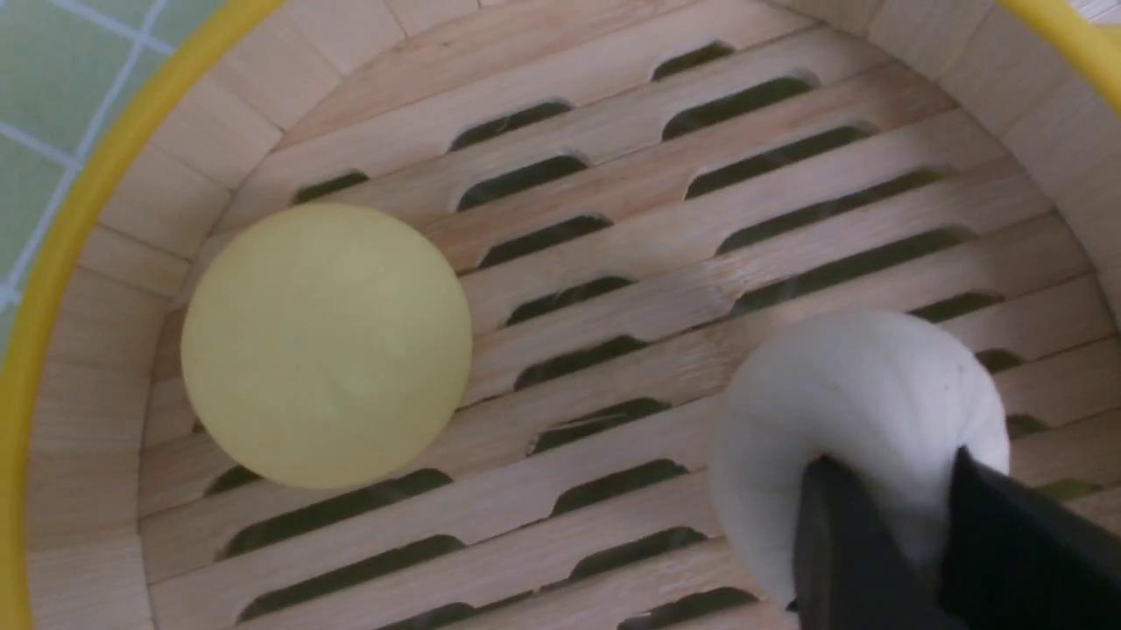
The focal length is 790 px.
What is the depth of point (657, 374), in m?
0.166
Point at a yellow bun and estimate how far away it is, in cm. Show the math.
Location: (328, 325)
Edges: (182, 346), (470, 346)
Span in pixels = 470 - 182 = 288 px
True span ~ 5.3 cm
Depth = focal length * true span / span in pixels = 790 * 5.3 / 288 = 14.5 cm
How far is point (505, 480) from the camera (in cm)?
16.7
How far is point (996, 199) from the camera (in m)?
0.166
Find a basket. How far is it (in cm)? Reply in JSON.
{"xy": [690, 171], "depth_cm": 17.2}
